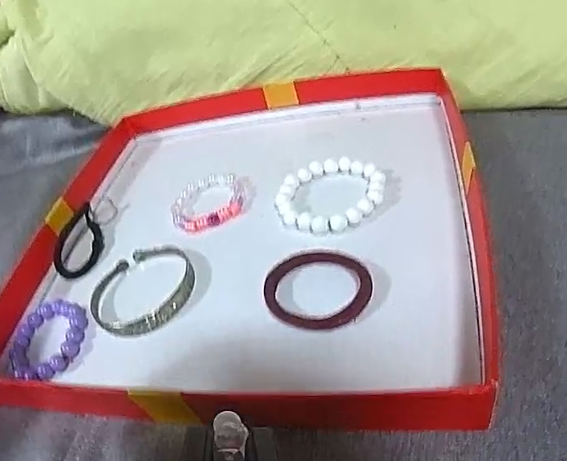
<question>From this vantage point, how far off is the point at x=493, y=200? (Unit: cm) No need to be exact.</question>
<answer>27 centimeters</answer>
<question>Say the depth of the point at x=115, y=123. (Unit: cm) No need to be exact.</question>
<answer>44 centimeters</answer>
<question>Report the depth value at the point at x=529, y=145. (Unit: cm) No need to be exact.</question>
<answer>30 centimeters</answer>
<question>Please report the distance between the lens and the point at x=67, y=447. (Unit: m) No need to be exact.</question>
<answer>0.20 meters</answer>
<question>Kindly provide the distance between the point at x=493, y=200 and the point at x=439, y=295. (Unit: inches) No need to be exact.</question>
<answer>3 inches</answer>
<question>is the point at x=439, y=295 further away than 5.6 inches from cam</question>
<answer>Yes</answer>
